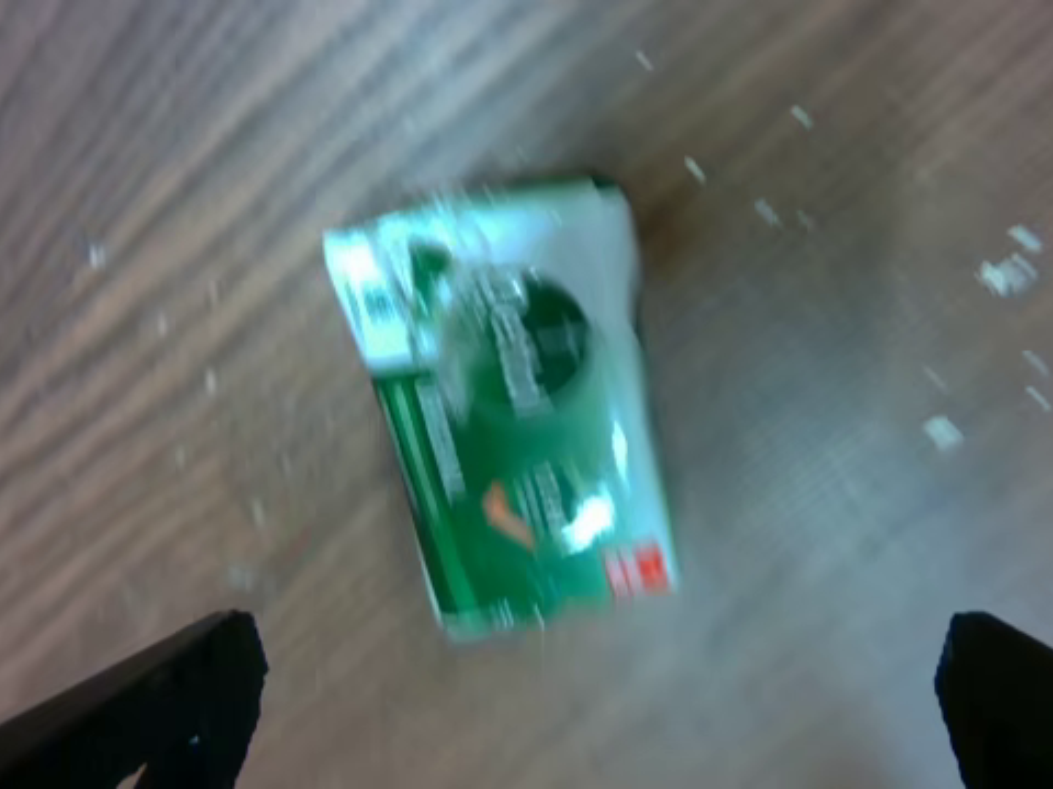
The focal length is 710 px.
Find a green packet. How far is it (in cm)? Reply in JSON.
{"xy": [488, 277], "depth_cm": 12.9}
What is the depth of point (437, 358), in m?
0.13
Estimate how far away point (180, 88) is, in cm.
14.3
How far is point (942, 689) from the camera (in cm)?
9.5
